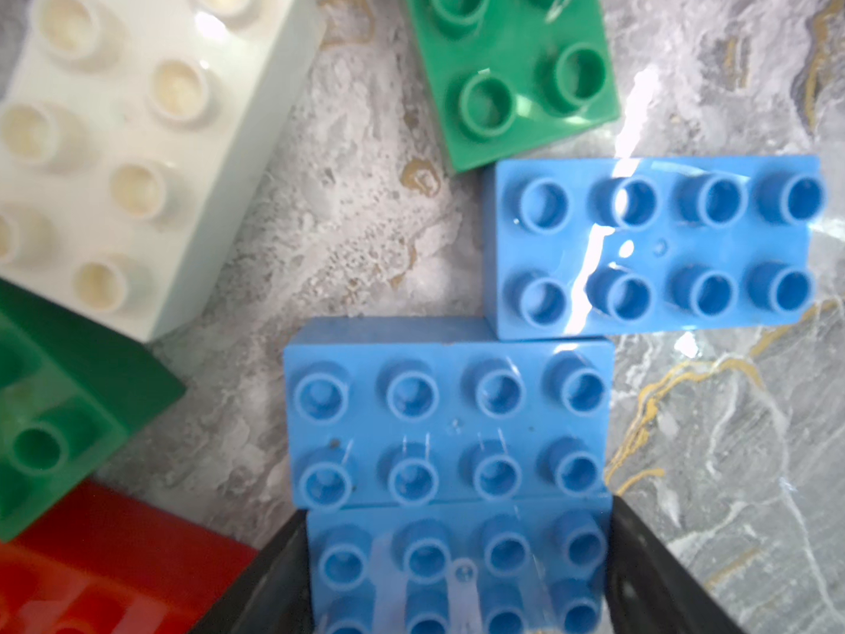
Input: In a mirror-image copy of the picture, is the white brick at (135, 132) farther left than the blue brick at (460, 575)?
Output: no
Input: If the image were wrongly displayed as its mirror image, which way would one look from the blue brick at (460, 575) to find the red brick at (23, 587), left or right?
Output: right
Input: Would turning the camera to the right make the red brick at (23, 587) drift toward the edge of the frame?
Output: yes
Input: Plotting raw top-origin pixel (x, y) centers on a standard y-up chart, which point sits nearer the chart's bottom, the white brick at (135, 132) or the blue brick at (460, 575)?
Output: the white brick
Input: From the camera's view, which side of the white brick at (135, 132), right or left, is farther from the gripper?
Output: left
